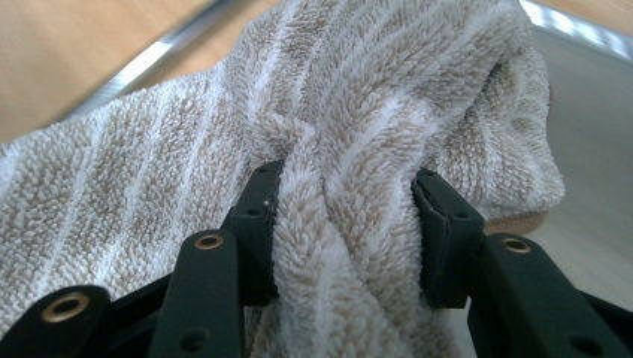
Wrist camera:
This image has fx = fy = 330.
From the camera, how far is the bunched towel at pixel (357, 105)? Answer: 85 millimeters
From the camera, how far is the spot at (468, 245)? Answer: 71 millimeters
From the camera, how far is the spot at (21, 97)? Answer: 127 millimeters
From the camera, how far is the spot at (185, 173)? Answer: 99 millimeters
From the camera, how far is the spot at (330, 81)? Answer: 91 millimeters
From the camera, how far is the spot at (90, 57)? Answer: 144 millimeters
